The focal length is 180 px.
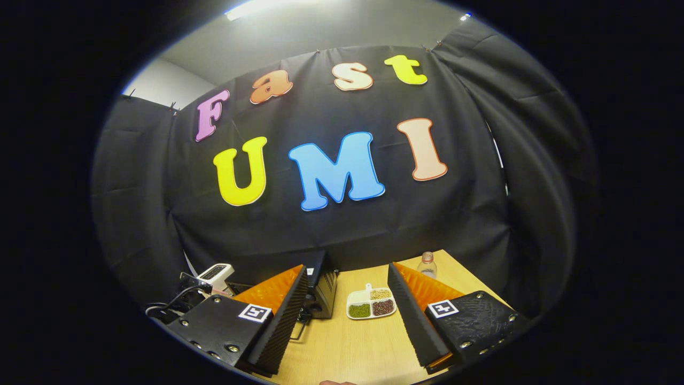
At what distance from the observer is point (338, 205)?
693 millimetres

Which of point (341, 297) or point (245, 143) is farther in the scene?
point (245, 143)

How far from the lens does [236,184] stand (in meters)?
0.693

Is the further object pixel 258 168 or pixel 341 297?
pixel 258 168

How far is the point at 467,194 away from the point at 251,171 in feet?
3.296

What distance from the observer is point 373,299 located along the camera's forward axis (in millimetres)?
470

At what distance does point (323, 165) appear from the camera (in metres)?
0.676

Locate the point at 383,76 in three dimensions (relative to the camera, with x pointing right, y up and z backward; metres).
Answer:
(0.203, 0.676, -0.636)

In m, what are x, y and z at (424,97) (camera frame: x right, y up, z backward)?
(0.396, 0.546, -0.633)

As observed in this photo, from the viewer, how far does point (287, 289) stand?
0.101m

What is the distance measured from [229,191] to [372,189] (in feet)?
2.172

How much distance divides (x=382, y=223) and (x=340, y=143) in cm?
41.4

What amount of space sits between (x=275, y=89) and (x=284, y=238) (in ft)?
2.712

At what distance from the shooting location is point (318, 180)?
2.245 feet

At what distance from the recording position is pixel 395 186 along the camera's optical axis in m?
0.677

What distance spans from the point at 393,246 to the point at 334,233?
0.267 metres

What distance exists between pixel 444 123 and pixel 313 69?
2.376ft

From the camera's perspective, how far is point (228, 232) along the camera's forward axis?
707mm

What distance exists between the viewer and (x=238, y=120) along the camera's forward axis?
2.190 feet

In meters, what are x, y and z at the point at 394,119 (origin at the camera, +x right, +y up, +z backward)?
(0.223, 0.378, -0.651)
